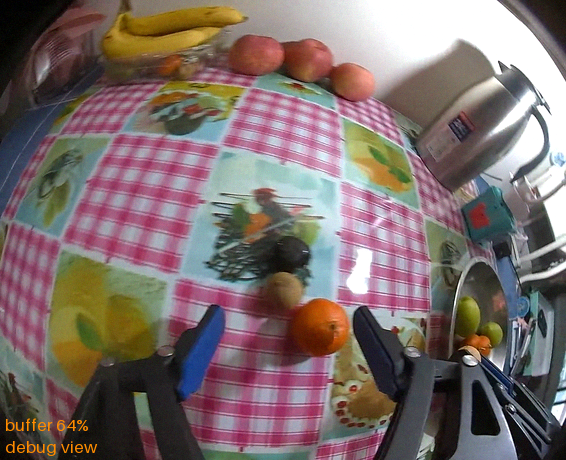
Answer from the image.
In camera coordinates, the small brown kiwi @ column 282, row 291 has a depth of 13.8 cm.
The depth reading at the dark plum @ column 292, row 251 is 15.1 cm.
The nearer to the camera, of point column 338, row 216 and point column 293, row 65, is point column 338, row 216.
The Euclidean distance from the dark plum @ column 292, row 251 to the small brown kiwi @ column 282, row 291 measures 2.9 cm.
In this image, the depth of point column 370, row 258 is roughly 19.0 cm.
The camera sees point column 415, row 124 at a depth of 34.1 cm.
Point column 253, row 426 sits 11.9 cm from the camera.
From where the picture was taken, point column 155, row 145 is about 16.4 cm away.
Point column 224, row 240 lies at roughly 15.9 cm from the camera.
